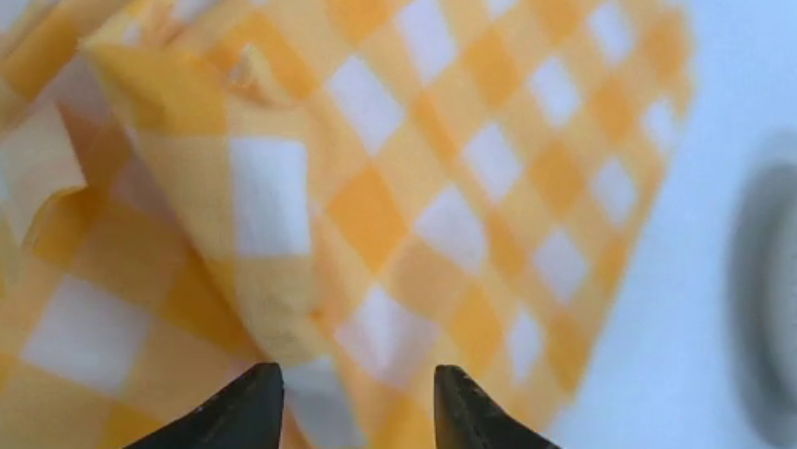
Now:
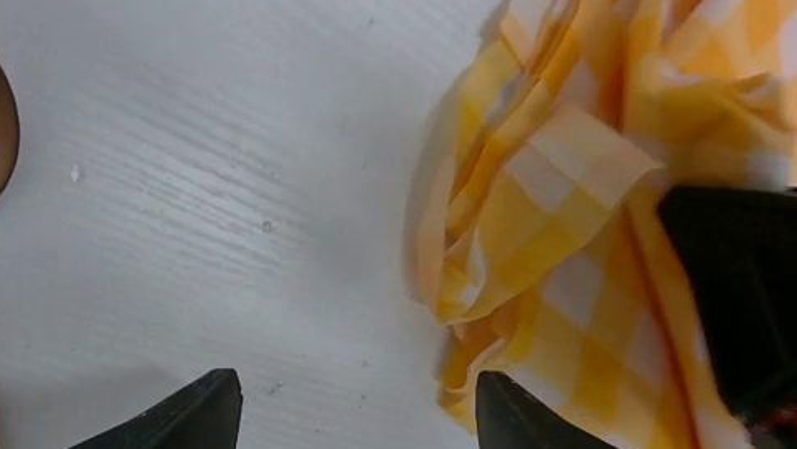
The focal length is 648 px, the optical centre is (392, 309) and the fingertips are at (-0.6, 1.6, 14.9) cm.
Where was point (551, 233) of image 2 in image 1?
out of view
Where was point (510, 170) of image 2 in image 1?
out of view
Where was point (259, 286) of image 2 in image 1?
out of view
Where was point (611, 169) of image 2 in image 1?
[29, 187]
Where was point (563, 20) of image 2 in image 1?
[53, 1]
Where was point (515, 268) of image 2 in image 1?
out of view
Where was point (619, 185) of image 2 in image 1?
[30, 209]
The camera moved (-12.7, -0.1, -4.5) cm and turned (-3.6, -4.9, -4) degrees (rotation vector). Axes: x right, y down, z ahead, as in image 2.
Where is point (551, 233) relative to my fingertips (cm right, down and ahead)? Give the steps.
In image 1: out of view, so can't triangulate
Depth by eye: about 19.5 cm
Right of the camera = (x - centre x) * depth / focal length = (551 - 392) * 19.5 / 648 = 4.8 cm
Down from the camera = (y - centre y) * depth / focal length = (233 - 309) * 19.5 / 648 = -2.3 cm
From the fingertips = (right, down, depth) - fingertips = (4.8, -2.3, 19.5) - (-0.6, 1.6, 14.9) = (5.4, -3.9, 4.6) cm
Between the fingers? no
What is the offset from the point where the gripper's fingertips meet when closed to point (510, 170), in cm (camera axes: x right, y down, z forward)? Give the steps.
In image 1: out of view, so can't triangulate
Depth by eye: about 20.3 cm
Right of the camera = (x - centre x) * depth / focal length = (510 - 392) * 20.3 / 648 = 3.7 cm
Down from the camera = (y - centre y) * depth / focal length = (170 - 309) * 20.3 / 648 = -4.4 cm
From the fingertips = (right, down, depth) - fingertips = (3.7, -4.4, 20.3) - (-0.6, 1.6, 14.9) = (4.3, -6.0, 5.4) cm
Between the fingers? no
